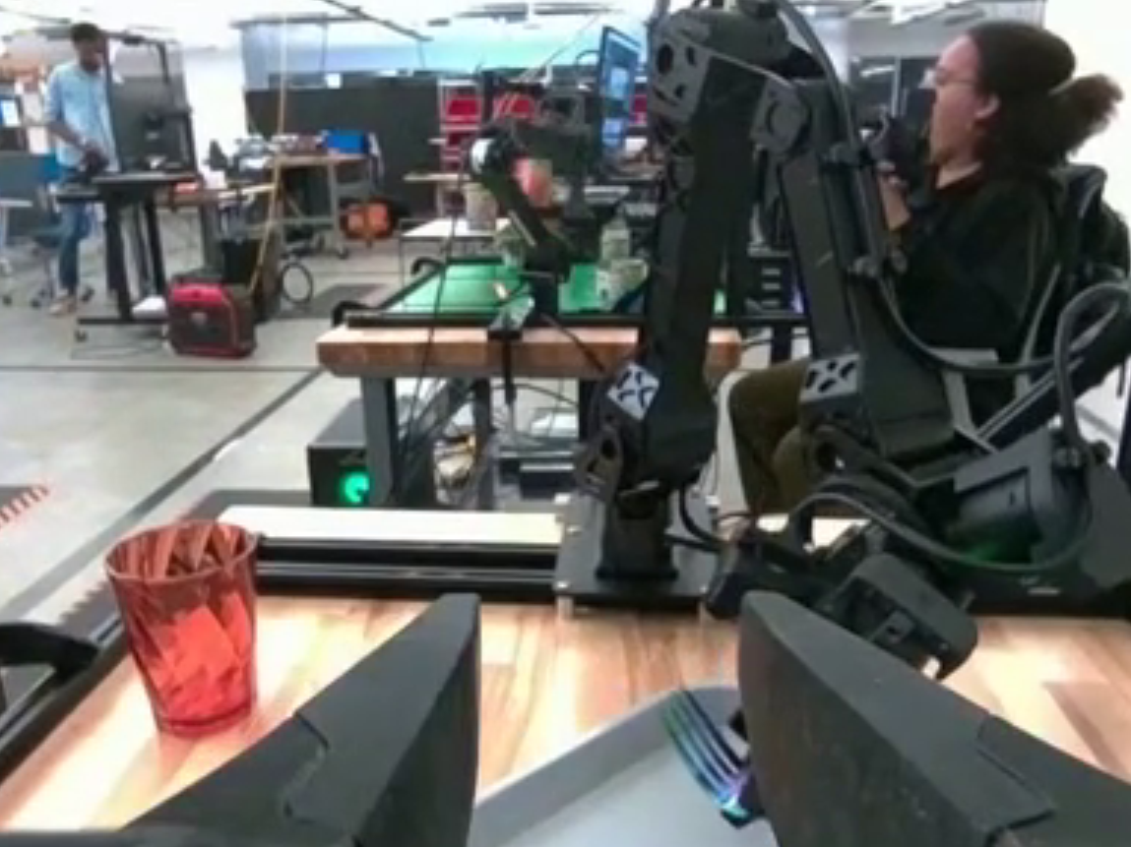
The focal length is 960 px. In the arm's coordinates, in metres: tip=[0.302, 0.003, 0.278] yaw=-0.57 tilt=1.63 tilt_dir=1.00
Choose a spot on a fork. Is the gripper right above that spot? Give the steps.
Fork: pixel (722, 771)
Spot straight below the gripper: below the image
Gap right in the image ≈ 0.084 m
Gap up in the image ≈ 0.358 m
Image right, in the arm's axes = (cos(yaw), sin(yaw)) = (cos(-0.57), sin(-0.57)) = (0.842, -0.540)
Image up, in the arm's axes = (-sin(yaw), cos(yaw)) = (0.540, 0.842)
Move = gap right × image right + gap up × image up = 0.084 × (0.842, -0.540) + 0.358 × (0.540, 0.842) = (0.264, 0.256) m
Goal = tip + move = (0.302, 0.003) + (0.264, 0.256) = (0.566, 0.259) m
Distance to move = √(0.264² + 0.256²) = 0.368 m
Lined up (within 0.02 m)? 0.368 ≥ 0.02, so no
